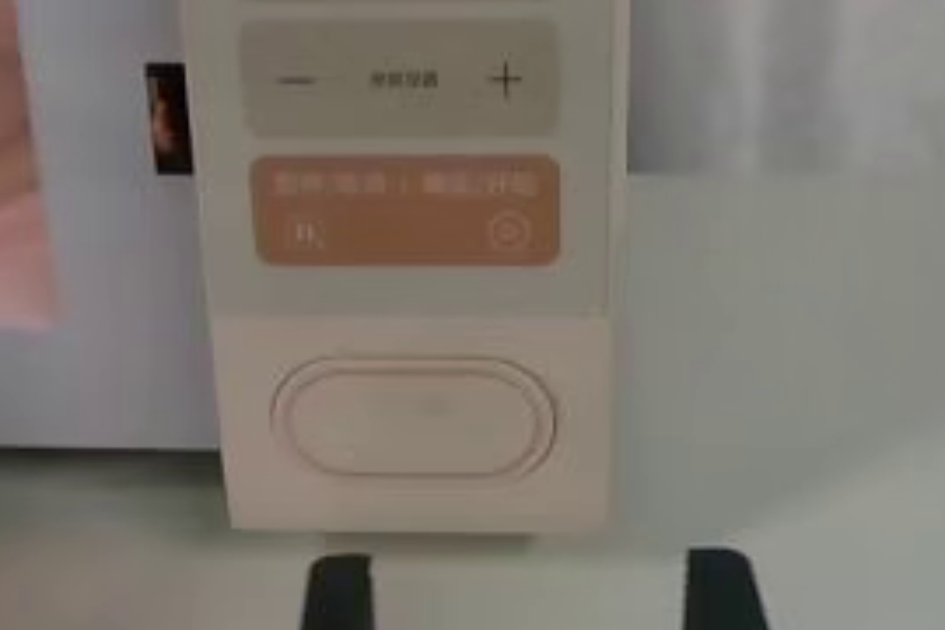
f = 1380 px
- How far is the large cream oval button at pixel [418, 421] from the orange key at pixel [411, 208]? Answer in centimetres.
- 4.8 centimetres
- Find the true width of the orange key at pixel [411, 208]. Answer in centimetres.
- 2.3 centimetres
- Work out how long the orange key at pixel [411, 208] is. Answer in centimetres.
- 5.8 centimetres
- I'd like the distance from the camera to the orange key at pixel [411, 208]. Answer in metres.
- 0.264 metres
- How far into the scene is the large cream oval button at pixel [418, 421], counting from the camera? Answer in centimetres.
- 28.1 centimetres
